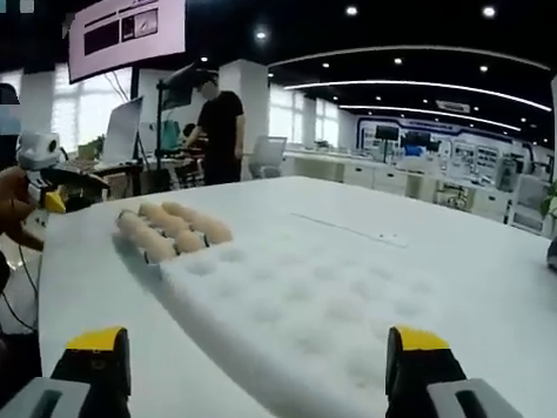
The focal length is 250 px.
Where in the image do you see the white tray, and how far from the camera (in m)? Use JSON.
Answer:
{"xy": [301, 314], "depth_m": 0.220}

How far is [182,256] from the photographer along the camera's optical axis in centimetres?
30.2

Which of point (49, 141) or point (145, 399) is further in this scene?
point (49, 141)

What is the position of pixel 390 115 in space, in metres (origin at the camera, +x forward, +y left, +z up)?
(5.840, -3.037, 2.493)

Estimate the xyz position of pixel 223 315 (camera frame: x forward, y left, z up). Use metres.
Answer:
(0.207, 0.048, -0.097)

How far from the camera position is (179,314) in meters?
0.23

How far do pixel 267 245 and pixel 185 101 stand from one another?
1.78m

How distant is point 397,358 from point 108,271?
365 mm

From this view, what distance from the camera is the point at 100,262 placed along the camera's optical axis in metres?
0.31

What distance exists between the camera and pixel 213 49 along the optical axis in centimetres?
376.8

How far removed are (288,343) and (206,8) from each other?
3837mm

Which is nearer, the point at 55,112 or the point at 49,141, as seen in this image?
the point at 49,141

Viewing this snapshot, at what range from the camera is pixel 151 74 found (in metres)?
3.74

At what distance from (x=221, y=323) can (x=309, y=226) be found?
38.3 cm

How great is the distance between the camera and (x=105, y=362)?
6.0 centimetres

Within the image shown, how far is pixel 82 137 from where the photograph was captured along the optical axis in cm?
314.2

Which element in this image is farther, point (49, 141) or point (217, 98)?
point (217, 98)

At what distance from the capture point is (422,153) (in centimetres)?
316.9
